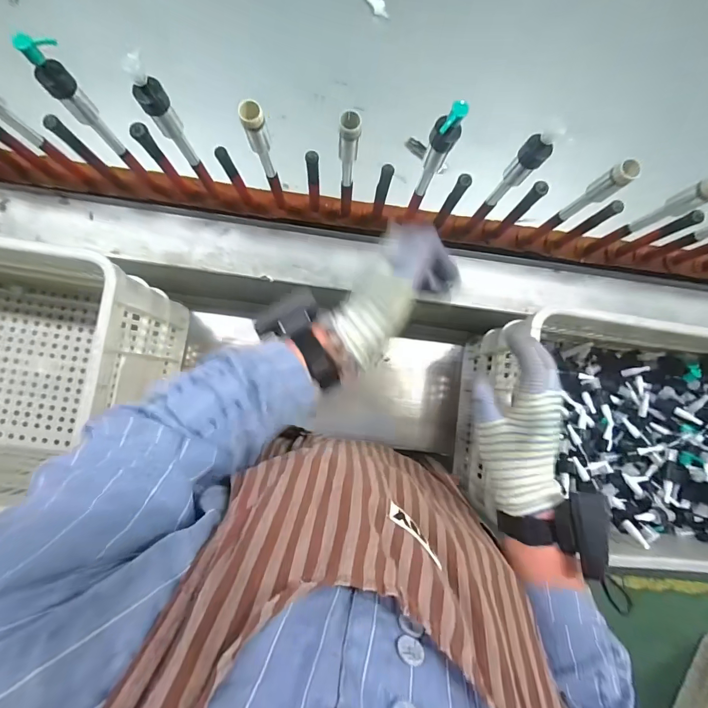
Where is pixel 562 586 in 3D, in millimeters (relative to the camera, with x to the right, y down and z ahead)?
(193, 215, 350)

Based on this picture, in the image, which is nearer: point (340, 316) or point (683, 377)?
point (340, 316)

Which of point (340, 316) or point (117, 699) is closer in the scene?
point (117, 699)

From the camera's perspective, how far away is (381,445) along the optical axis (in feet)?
1.82

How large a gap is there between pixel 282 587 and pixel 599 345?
76.7 centimetres

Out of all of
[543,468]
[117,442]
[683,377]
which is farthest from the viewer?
[683,377]

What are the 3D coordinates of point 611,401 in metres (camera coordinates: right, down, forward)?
(0.478, 0.088, 0.701)

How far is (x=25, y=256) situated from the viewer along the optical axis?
2.380 ft

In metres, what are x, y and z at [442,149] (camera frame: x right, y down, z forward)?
(0.101, -0.233, 0.430)

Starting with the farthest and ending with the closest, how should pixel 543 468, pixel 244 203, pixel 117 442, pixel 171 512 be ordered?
pixel 244 203 → pixel 543 468 → pixel 117 442 → pixel 171 512

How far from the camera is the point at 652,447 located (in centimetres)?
67.3

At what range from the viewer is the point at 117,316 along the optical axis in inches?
20.74

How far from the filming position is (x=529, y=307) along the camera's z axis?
0.64m

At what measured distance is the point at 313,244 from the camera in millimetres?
648

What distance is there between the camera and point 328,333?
37.6 centimetres

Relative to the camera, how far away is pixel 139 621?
6.46 inches

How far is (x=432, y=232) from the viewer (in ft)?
1.20

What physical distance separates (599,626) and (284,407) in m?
0.35

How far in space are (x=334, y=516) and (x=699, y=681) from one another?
1.92 meters

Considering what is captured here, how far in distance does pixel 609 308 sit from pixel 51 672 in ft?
2.77

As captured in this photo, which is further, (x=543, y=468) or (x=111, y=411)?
(x=543, y=468)

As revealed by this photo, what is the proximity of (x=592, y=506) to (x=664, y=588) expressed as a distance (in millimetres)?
1615

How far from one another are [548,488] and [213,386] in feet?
1.12
